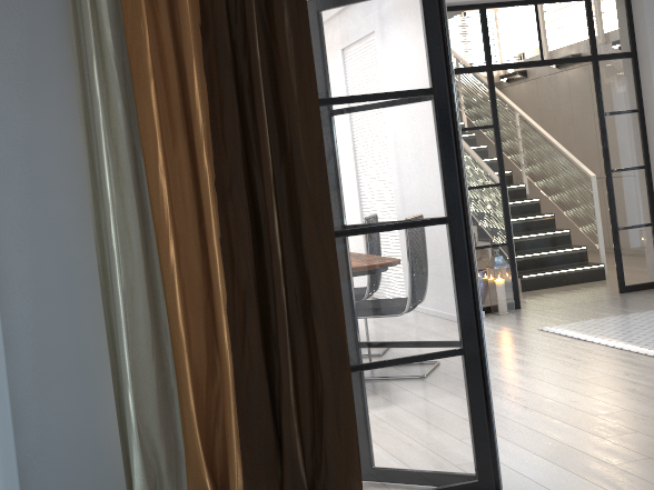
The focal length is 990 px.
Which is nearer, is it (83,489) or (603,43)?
(83,489)

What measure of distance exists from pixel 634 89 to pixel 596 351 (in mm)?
3414

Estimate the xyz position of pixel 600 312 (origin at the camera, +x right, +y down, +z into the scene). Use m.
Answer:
(2.19, 0.54, 8.17)

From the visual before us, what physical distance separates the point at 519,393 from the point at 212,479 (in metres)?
2.72

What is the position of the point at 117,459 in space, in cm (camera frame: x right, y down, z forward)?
(-72, 74, 341)

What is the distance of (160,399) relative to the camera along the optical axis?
3371mm

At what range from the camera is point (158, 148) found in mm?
3294

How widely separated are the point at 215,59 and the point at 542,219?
804 centimetres

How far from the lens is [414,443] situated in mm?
3938

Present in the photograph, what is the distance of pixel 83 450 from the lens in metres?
3.38

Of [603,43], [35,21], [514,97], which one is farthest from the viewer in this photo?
[514,97]

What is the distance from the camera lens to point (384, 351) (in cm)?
389

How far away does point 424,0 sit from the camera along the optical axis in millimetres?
3883

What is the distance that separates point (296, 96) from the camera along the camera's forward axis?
3.38 metres

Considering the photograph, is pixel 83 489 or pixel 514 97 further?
pixel 514 97

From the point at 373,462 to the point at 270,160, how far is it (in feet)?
4.27

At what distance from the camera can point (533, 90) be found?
13939 mm

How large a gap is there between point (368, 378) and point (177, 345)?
2.94 feet

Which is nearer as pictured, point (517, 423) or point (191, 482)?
point (191, 482)

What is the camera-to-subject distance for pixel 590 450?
448 centimetres

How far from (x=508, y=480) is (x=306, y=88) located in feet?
6.18

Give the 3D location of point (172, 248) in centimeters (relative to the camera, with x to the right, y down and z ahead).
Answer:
(-52, 1, 331)

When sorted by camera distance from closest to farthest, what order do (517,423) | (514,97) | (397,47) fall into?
(397,47)
(517,423)
(514,97)
